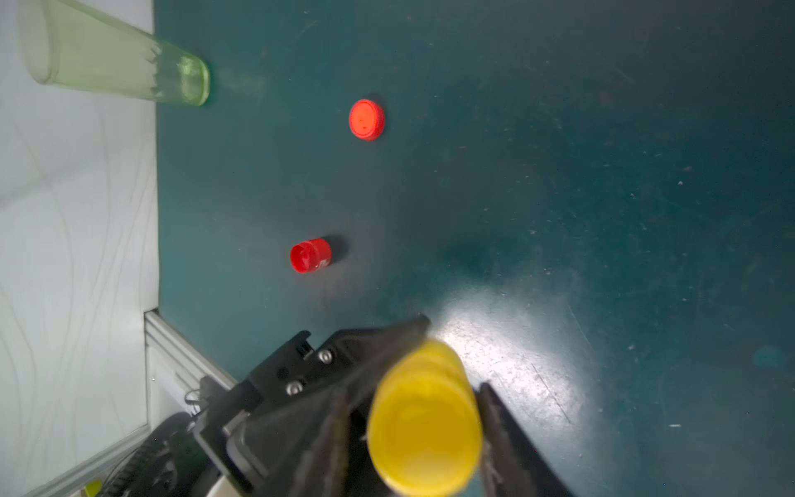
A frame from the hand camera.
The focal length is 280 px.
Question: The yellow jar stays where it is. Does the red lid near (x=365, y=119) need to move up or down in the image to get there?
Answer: Down.

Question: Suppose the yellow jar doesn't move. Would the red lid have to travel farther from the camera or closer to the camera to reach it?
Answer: Closer.

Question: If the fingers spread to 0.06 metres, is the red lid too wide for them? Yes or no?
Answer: No.

